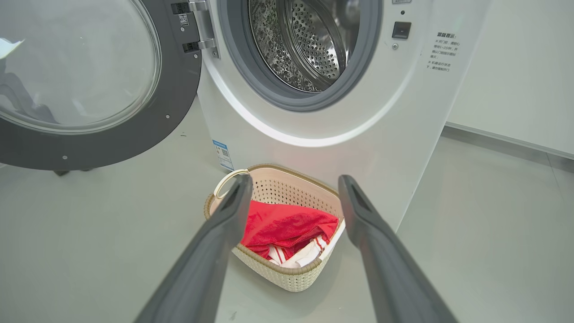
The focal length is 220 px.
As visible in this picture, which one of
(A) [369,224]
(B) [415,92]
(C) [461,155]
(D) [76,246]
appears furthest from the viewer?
(C) [461,155]

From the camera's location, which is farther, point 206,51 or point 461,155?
point 461,155

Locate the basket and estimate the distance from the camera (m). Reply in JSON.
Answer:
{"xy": [287, 274], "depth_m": 0.345}

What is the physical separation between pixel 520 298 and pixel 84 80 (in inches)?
35.33

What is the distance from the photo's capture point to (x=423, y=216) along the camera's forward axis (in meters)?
0.58

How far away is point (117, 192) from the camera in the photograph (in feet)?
2.30

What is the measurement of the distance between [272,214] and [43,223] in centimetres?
70.0

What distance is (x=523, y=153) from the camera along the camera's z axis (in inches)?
30.37

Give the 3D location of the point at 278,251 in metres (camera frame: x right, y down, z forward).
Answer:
(-0.015, 0.186, 0.455)

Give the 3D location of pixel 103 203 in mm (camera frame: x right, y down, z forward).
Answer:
(-562, 130, 666)

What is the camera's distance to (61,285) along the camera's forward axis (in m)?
0.47

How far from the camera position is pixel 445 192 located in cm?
64.4

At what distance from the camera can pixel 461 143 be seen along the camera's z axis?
83.2 cm

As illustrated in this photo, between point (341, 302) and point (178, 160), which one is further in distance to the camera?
point (178, 160)

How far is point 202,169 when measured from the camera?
76.9 cm

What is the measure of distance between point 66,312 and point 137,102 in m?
0.46

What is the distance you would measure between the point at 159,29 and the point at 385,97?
0.41 meters

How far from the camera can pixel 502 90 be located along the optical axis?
2.220 feet
